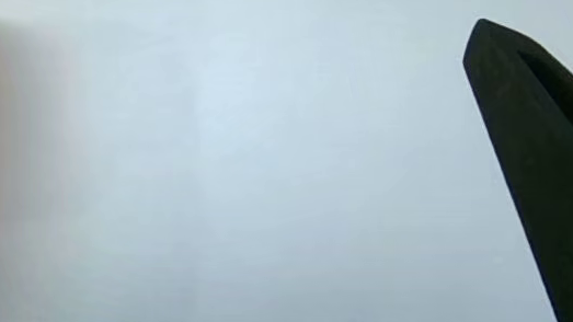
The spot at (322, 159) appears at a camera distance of 532 mm.
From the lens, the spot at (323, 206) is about 529 mm away.
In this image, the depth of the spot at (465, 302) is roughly 533 mm.
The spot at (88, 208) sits 512 mm from the camera.
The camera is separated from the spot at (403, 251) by 532 mm.
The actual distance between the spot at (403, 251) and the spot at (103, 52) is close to 260 mm.
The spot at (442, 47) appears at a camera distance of 545 mm.
